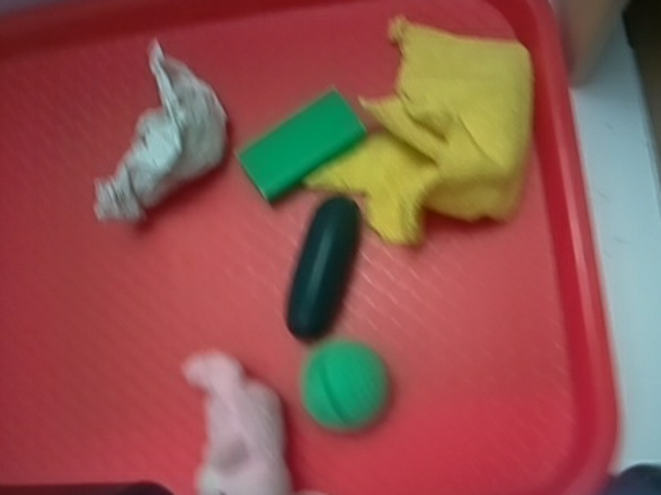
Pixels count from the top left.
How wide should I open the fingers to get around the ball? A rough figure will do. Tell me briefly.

Approximately 4 cm.

